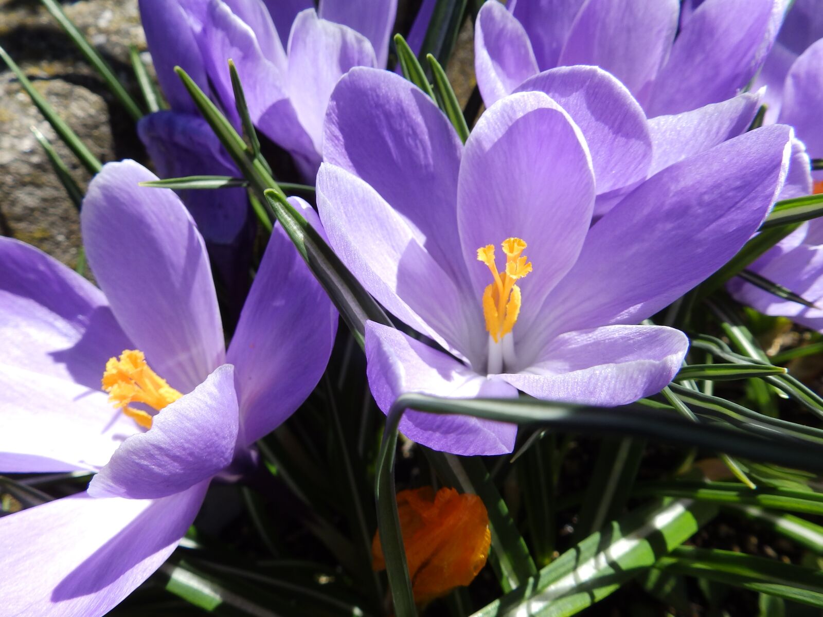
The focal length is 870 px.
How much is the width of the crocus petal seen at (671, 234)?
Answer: Roughly 1.8cm.
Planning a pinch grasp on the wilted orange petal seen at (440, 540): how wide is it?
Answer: Roughly 2.0cm.
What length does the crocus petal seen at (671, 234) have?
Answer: Roughly 5.3cm.
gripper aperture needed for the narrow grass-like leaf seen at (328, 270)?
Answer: Roughly 0.5cm.
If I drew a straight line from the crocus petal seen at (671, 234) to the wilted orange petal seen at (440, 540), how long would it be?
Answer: Roughly 6.5cm.
